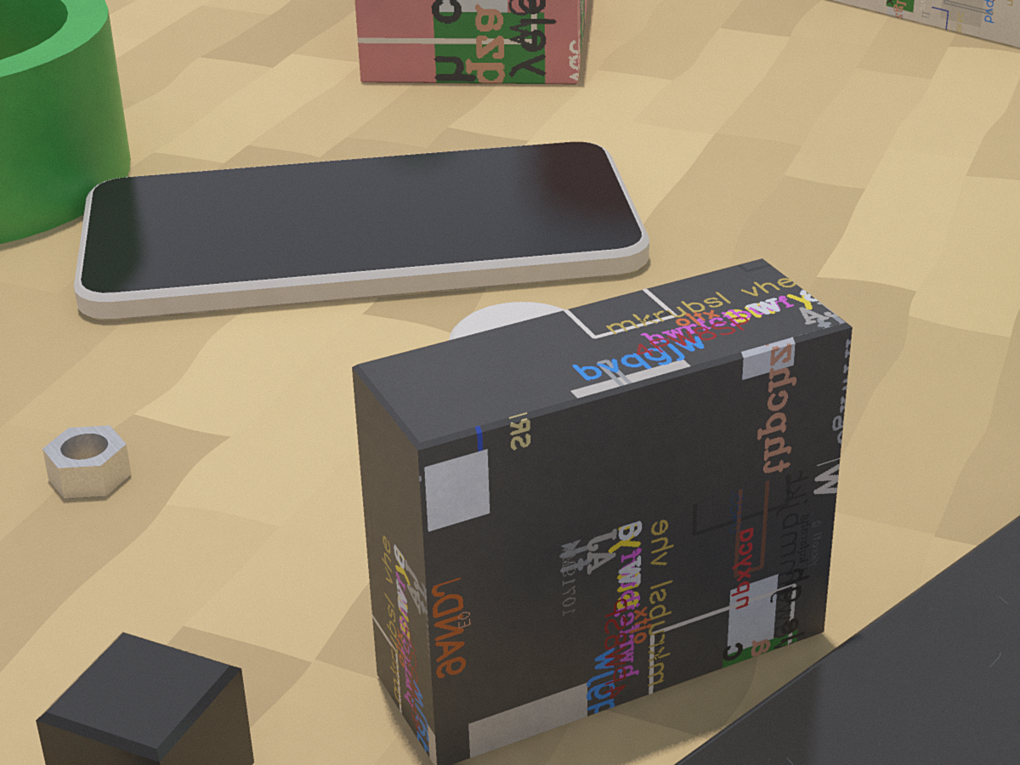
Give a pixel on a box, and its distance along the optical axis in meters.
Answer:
[599, 501], 0.300 meters

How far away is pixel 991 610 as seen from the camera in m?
0.34

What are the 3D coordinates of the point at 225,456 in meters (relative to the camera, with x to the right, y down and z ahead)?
(-0.065, 0.017, 0.401)

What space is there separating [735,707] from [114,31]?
405 mm

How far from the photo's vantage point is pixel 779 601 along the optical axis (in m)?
0.33

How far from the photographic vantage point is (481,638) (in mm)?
303

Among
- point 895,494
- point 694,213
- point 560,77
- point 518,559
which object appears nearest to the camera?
point 518,559

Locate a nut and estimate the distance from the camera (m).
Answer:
(87, 461), 0.386 m

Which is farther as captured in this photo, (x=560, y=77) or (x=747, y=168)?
(x=560, y=77)

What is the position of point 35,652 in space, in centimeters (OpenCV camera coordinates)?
(-9.3, 5.3, 34.5)

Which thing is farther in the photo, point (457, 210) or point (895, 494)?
point (457, 210)

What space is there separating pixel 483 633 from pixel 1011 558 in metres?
0.12

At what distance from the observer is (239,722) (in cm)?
30.7

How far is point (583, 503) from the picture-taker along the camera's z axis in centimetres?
29.9

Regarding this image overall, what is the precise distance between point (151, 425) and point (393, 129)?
0.574 feet

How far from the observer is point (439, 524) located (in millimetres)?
287

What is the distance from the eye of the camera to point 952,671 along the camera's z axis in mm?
322

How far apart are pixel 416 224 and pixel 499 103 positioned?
0.10 meters

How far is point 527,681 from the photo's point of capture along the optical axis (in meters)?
0.31
